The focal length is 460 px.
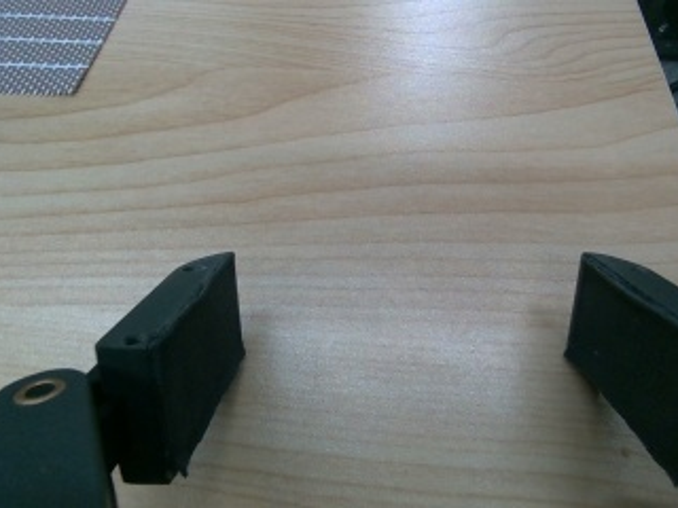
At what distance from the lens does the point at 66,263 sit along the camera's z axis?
12.0 cm

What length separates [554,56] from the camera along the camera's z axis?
148 mm

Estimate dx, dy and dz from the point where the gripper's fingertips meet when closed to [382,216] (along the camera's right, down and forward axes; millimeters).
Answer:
(-4, -16, 10)

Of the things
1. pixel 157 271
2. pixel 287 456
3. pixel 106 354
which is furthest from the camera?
pixel 157 271

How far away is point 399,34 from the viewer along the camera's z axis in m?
0.157

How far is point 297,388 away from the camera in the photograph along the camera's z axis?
4.00 inches

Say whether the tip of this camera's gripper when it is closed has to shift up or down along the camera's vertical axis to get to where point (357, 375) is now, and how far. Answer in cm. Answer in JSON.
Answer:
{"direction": "down", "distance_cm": 2.1}

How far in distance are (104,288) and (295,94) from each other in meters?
0.079

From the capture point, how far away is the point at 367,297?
4.36 inches

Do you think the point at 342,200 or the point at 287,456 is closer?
the point at 287,456

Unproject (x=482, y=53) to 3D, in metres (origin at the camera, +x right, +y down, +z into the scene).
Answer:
(0.048, -0.067, 0.151)

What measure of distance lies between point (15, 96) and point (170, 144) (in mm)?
57

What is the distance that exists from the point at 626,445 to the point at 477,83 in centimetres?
10.9

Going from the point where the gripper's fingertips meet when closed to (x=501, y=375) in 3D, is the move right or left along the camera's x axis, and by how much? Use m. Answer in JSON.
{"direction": "right", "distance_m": 0.020}

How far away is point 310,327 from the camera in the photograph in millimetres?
108

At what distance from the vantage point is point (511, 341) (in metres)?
0.103

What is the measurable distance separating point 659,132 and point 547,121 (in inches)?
1.31

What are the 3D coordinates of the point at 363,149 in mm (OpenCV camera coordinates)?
(7, -30, 133)

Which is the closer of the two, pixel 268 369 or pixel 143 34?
pixel 268 369

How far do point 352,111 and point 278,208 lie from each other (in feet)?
0.134

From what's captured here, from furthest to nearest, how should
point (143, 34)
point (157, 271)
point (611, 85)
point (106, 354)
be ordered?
point (143, 34), point (611, 85), point (157, 271), point (106, 354)

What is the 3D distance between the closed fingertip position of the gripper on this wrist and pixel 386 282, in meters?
0.004

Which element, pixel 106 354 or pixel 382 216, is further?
pixel 382 216

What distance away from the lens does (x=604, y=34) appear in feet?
0.500

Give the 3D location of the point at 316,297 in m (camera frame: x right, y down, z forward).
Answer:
(-0.005, 0.010, 0.112)

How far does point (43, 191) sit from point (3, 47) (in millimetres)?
68

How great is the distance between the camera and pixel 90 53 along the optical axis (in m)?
0.158
